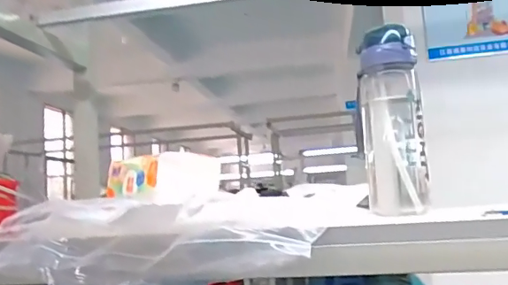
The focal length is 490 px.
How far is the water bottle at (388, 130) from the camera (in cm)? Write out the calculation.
Edge pixels: (379, 26), (399, 215)
Physical span ≈ 23.8 cm
Span in pixels = √((399 − 379)² + (215 − 26)²) = 190 px
Distance from the camera = focal length × physical span / span in pixels = 490 × 23.8 / 190 = 61.4 cm
